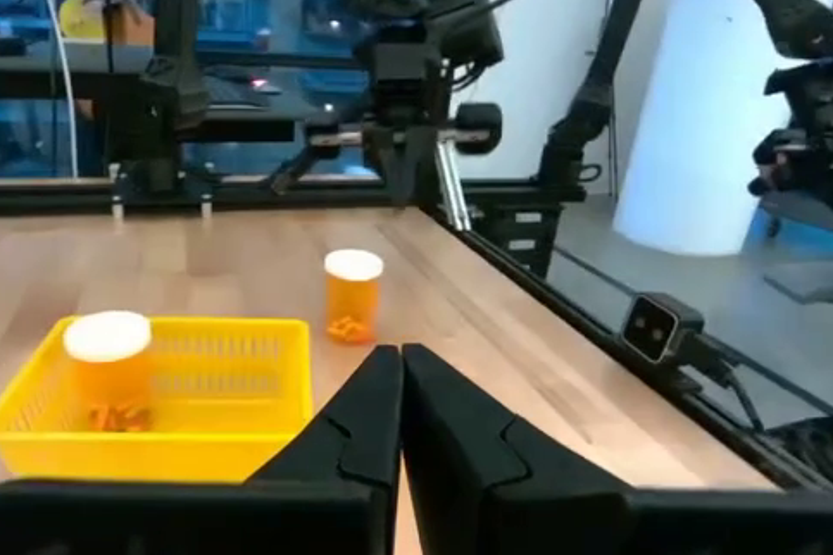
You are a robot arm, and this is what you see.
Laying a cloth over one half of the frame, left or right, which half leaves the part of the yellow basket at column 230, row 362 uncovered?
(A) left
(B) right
B
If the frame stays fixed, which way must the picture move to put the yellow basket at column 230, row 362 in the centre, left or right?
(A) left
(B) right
B
